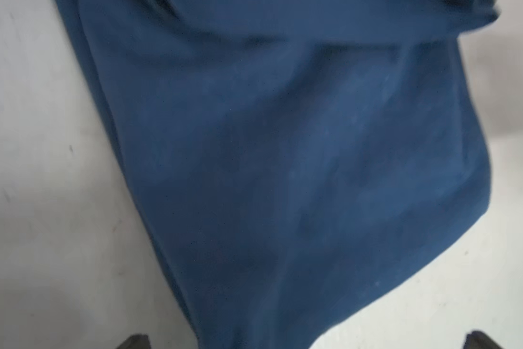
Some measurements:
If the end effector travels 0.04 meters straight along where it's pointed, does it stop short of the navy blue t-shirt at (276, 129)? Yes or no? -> yes
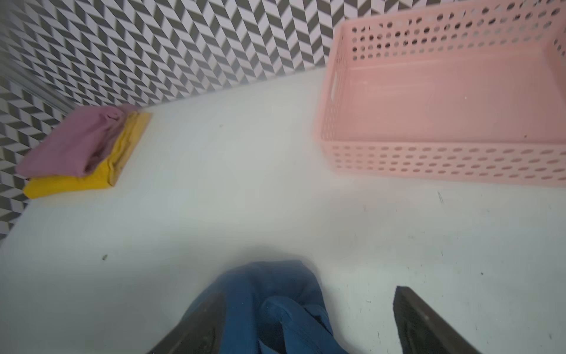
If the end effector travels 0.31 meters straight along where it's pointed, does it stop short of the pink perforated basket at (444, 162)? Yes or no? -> no
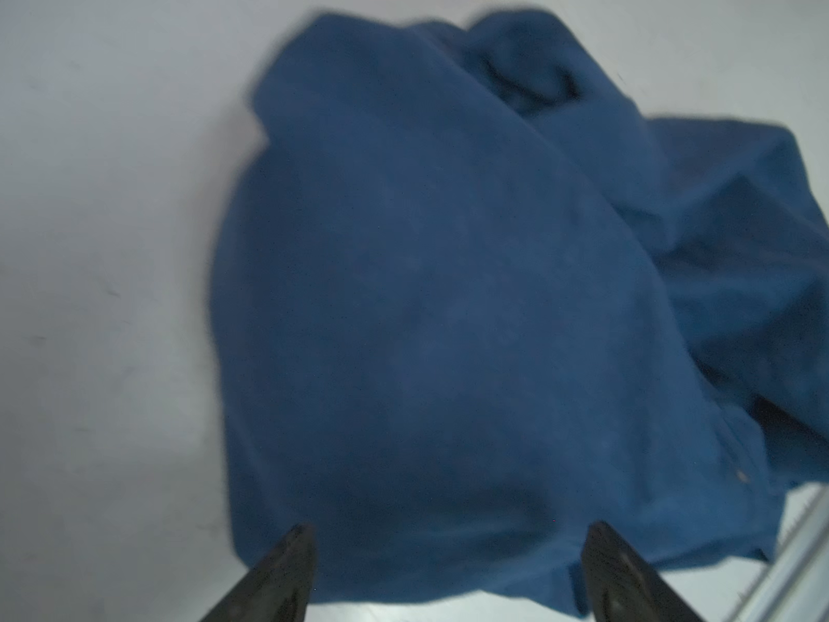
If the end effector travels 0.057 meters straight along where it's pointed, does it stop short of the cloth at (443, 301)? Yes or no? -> no
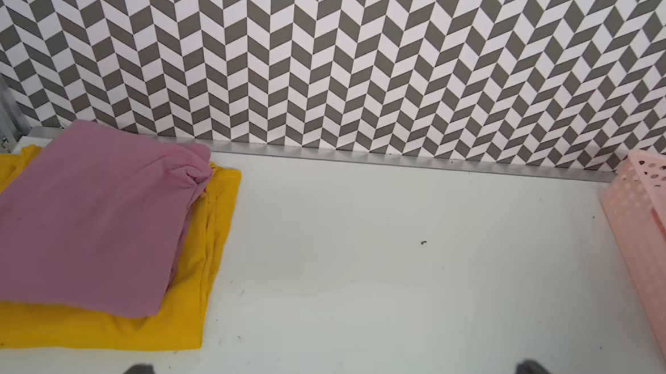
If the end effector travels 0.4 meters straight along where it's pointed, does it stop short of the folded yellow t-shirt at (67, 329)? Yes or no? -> no
